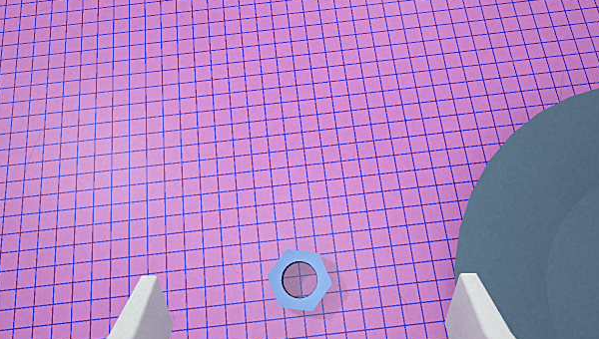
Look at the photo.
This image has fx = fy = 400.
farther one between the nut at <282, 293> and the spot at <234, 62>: The spot at <234, 62>.
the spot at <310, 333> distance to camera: 23.1 centimetres.
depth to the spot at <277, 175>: 25.8 centimetres.
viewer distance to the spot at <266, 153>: 26.3 centimetres.
